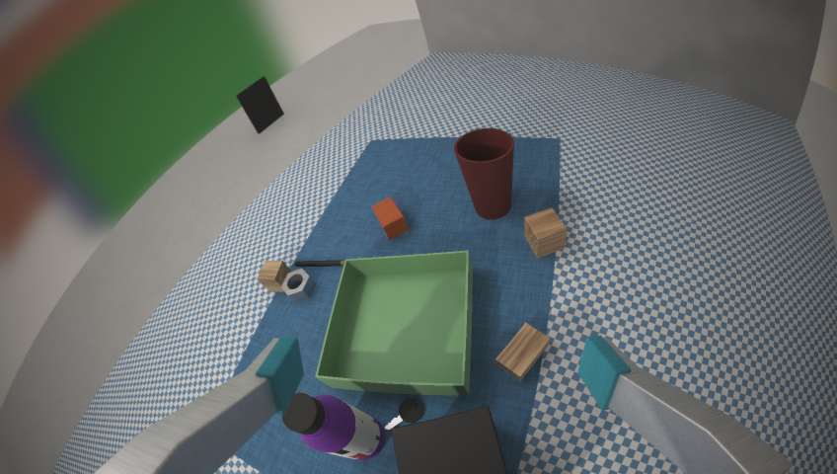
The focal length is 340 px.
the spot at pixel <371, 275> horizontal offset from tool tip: Left 70 mm
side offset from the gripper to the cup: Right 70 mm
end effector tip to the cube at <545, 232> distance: 282 mm
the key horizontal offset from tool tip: Left 20 mm
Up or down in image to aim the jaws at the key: Down
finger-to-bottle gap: 162 mm
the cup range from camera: 372 mm
